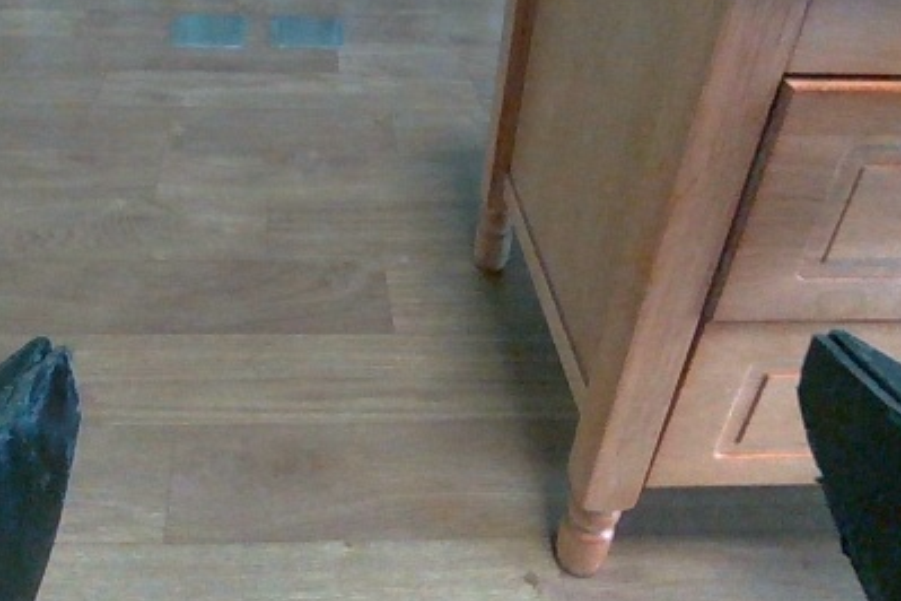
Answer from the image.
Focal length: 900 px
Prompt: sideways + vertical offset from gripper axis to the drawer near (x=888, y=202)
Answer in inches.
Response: 10.2 in right; 6.2 in down

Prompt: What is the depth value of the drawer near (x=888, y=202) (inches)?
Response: 17.4 in

